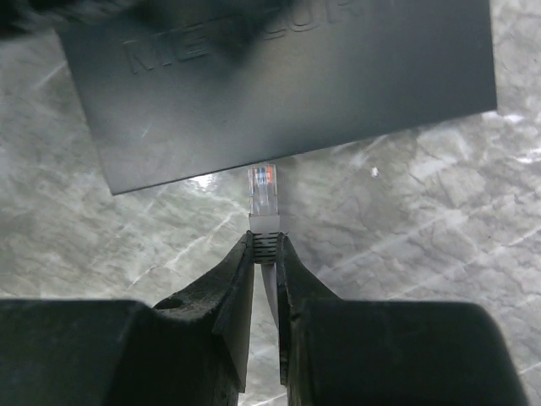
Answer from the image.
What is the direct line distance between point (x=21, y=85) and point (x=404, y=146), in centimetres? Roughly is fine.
Approximately 18cm.
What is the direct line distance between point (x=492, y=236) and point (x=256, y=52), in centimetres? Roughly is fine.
Approximately 14cm.
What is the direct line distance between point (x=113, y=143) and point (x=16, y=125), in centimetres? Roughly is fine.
Approximately 7cm.
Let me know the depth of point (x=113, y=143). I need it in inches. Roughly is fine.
The depth is 5in.
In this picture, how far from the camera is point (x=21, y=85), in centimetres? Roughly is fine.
Close to 15cm.
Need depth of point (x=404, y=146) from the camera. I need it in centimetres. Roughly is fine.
The depth is 15cm.
